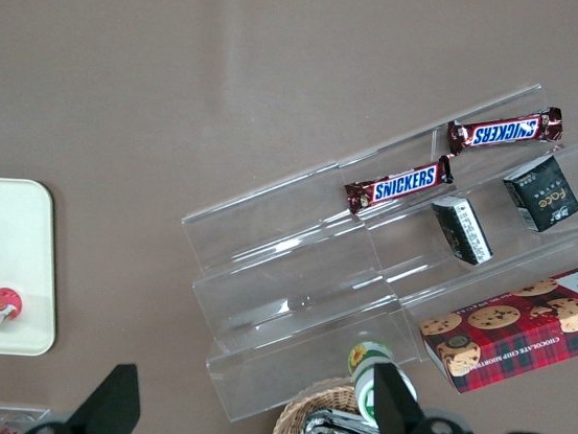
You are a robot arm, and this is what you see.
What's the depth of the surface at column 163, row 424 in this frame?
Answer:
Around 0.605 m
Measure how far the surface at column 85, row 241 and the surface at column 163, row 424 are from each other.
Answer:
Around 0.290 m
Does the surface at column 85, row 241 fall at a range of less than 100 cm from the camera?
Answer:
Yep
